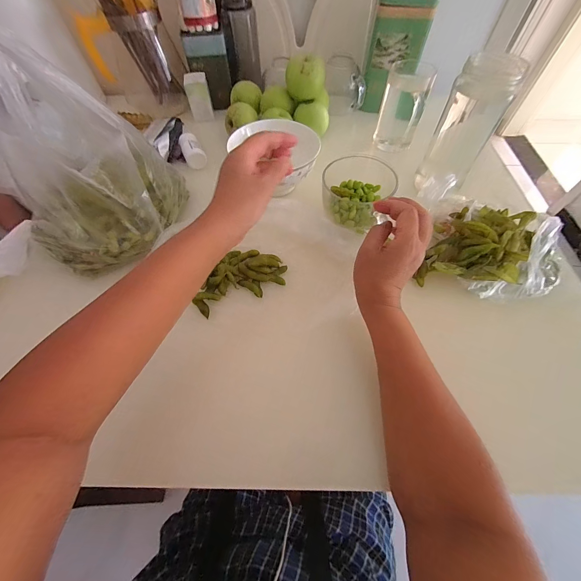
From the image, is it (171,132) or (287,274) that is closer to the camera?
(287,274)

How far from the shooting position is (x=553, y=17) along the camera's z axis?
149.8 centimetres

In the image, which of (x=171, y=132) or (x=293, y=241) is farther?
(x=171, y=132)

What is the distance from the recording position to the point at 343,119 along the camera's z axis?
64.7cm

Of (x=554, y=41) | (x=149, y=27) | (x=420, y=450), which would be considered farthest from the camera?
(x=554, y=41)

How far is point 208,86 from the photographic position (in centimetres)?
60.6

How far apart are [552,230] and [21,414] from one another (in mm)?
548

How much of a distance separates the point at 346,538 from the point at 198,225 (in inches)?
20.30

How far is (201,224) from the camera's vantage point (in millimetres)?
234

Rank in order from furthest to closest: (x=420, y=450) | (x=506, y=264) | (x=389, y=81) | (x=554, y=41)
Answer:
(x=554, y=41), (x=389, y=81), (x=506, y=264), (x=420, y=450)

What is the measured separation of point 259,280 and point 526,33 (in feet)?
7.838

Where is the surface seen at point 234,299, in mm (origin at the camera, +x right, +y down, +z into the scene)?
(-77, 12, 373)

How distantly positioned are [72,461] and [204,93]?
26.72 inches

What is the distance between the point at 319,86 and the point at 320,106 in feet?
0.117

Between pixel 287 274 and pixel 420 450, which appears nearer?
pixel 420 450

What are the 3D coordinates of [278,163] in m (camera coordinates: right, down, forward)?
(-0.012, -0.129, 0.274)

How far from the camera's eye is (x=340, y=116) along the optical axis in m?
0.644

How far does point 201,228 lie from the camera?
9.20 inches

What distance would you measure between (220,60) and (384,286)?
624 mm

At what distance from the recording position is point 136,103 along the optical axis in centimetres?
63.2

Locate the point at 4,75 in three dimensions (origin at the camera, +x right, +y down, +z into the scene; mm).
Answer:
(-254, -192, 240)

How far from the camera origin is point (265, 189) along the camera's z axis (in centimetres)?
25.2

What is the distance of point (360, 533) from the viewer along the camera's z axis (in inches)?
17.20
